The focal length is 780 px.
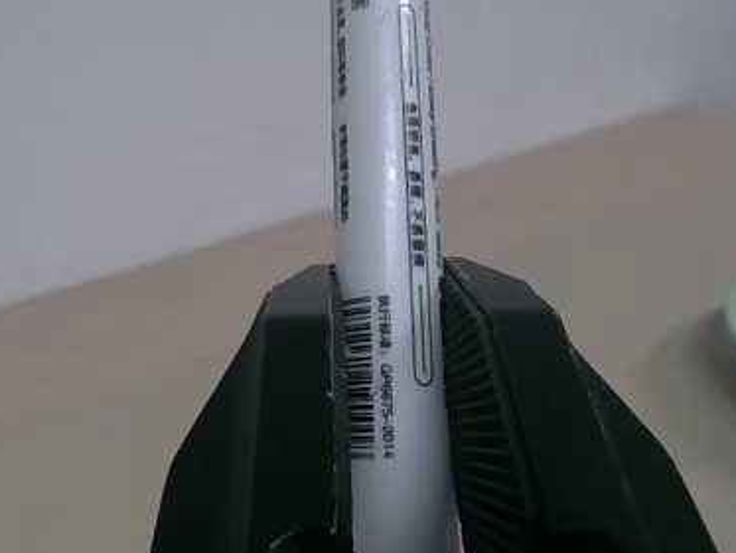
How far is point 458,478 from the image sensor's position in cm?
8.3

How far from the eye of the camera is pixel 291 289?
87 mm

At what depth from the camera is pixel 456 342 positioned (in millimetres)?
86

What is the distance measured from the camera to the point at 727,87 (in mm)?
881

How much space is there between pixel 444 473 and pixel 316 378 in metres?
0.026

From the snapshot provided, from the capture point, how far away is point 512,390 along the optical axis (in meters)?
0.069

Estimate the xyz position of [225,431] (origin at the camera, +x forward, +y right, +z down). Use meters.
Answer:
(0.068, -0.012, 0.013)

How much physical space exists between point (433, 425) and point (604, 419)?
0.024 m

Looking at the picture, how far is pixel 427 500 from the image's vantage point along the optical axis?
0.087 metres

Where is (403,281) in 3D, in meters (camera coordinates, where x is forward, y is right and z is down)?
(0.092, 0.004, 0.001)

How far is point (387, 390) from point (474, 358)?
0.046ft

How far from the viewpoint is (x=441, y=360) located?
9.1 centimetres

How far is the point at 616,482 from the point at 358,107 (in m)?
0.054

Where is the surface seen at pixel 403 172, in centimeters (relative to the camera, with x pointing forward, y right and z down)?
(9.5, 0.4, -1.3)

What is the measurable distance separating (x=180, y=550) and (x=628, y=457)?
0.120 ft

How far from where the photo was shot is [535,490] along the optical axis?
2.46 inches

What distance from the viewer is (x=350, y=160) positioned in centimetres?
9.7
